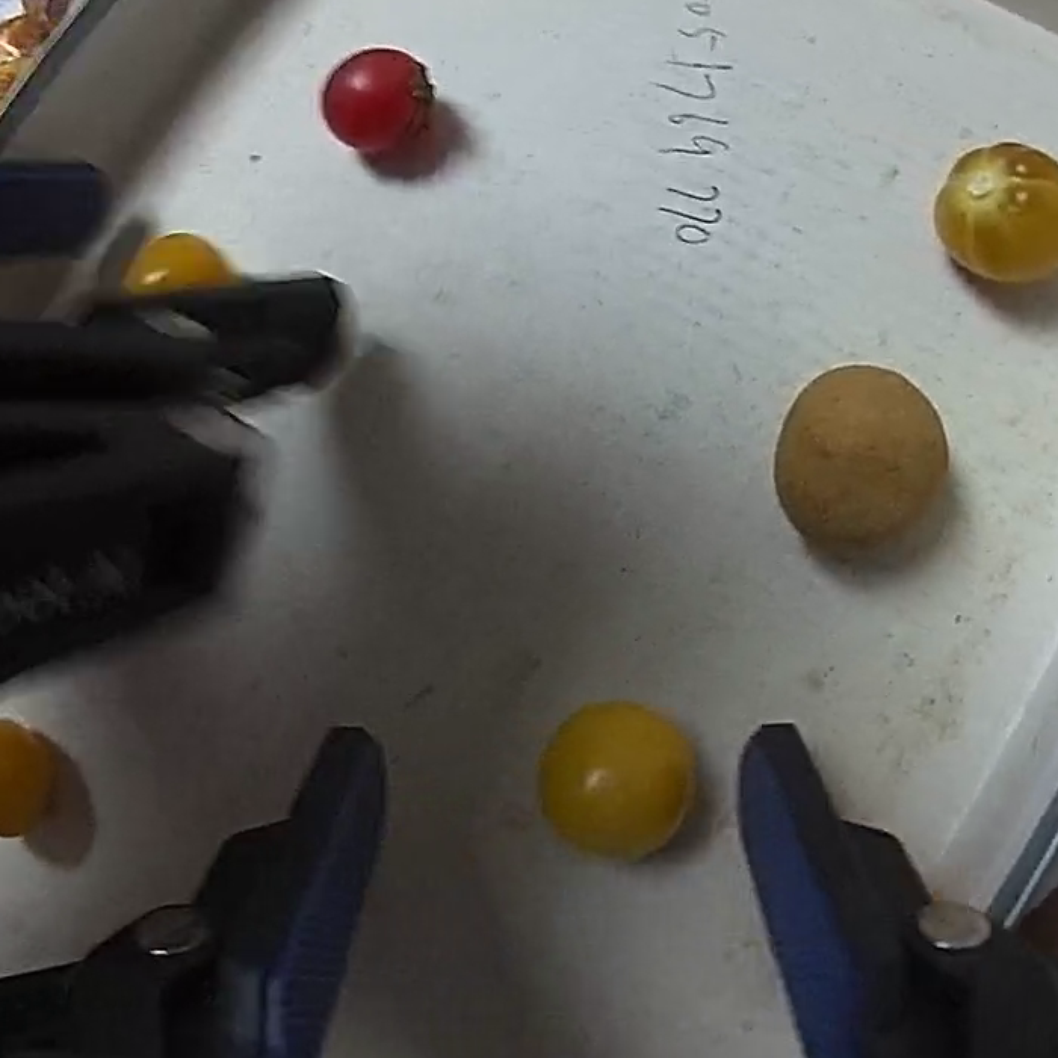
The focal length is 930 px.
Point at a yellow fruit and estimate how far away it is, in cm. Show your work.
Position in the image: (618, 771)
Edge pixels: (538, 780), (694, 780)
Apparent span = 694 - 538 = 156 px
Actual span ≈ 2.1 cm
Distance from the camera = focal length * actual span / apparent span = 930 * 2.1 / 156 = 12.5 cm
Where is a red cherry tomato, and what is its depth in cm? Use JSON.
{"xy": [374, 103], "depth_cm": 14.7}
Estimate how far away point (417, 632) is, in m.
0.143
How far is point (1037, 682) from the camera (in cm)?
12.6
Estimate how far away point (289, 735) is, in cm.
14.4
